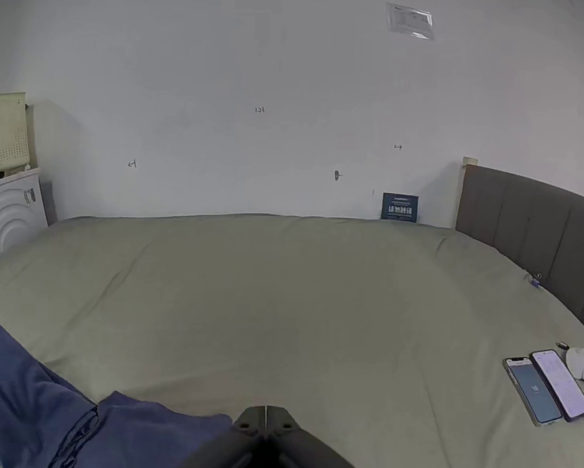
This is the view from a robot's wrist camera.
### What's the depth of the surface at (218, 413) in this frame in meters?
0.260 m.

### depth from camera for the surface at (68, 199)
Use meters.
1.234 m.

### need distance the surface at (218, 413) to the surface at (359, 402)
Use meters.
0.176 m.

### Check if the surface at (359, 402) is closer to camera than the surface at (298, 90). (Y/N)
Y.

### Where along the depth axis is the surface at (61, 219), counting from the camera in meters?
1.270 m.

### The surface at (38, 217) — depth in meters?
1.074 m.

